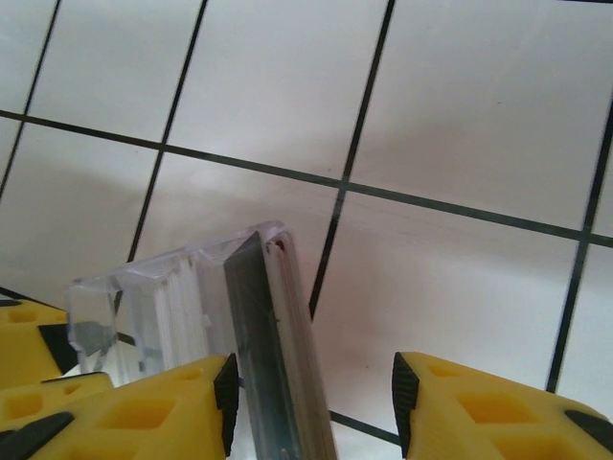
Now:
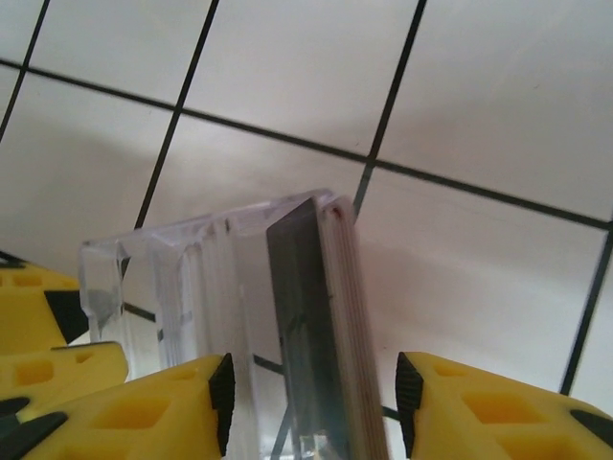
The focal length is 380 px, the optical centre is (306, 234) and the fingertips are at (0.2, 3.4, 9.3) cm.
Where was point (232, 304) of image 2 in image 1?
[198, 333]
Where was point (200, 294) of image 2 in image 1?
[168, 327]
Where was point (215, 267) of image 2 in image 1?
[181, 299]
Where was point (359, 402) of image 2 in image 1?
[308, 420]
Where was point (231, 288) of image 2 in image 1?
[196, 318]
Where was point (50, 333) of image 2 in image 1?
[45, 367]
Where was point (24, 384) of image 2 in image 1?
[15, 417]
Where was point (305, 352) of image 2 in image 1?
[252, 377]
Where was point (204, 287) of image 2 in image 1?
[171, 321]
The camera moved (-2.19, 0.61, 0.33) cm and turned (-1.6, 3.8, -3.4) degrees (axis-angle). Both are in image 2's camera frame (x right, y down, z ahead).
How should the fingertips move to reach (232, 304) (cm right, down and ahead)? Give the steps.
In image 1: (198, 333)
Lens distortion: small
Corrected for the turn = (198, 333) rotated by (1.6, -3.8, 3.4) degrees = (166, 316)
Disparity in x = 166 - 232 = -66 px
Pixels from centre = 166 - 306 = -140 px
Depth = (focal length * move right - pixels from centre * move ahead) / disparity = (380 * (-2.19) - (-140) * 0.33) / (-66) = (-832.2 - (-46.2)) / (-66) = -786 / (-66) = 11.9 cm
Right of the camera = (x - centre x) * depth / focal length = (232 - 306) * 11.9 / 380 = -2.3 cm
Down from the camera = (y - centre y) * depth / focal length = (304 - 234) * 11.9 / 380 = 2.2 cm
From the fingertips = (right, down, depth) - fingertips = (-2.3, 2.2, 11.9) - (0.2, 3.4, 9.3) = (-2.5, -1.2, 2.6) cm
Between the fingers? no
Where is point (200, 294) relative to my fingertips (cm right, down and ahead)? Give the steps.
In image 1: (168, 327)
Lens distortion: small
Corrected for the turn = (168, 327) rotated by (1.6, -3.8, 3.4) degrees = (135, 309)
Disparity in x = 135 - 200 = -65 px
Pixels from centre = 135 - 306 = -171 px
Depth = (focal length * move right - pixels from centre * move ahead) / disparity = (380 * (-2.19) - (-171) * 0.33) / (-65) = (-832.2 - (-56.43)) / (-65) = -775.77 / (-65) = 11.9 cm
Right of the camera = (x - centre x) * depth / focal length = (200 - 306) * 11.9 / 380 = -3.3 cm
Down from the camera = (y - centre y) * depth / focal length = (294 - 234) * 11.9 / 380 = 1.9 cm
From the fingertips = (right, down, depth) - fingertips = (-3.3, 1.9, 11.9) - (0.2, 3.4, 9.3) = (-3.5, -1.5, 2.6) cm
Between the fingers? no
